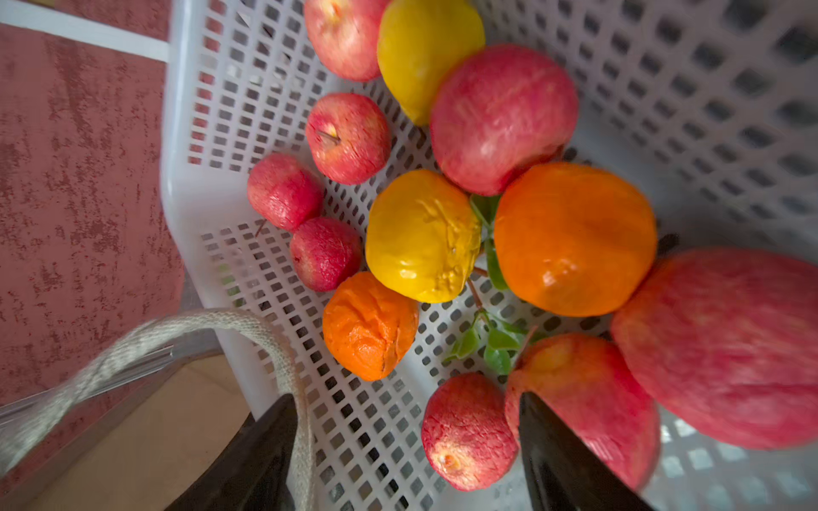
To slide the orange toy fruit seen at (575, 222) to the horizontal centre of the photo, which way should it move, right or left?
Answer:
left
Moving the orange toy fruit seen at (575, 222) away from the photo's centre by pulling: which side is the puller on, right or left?
Answer:
right
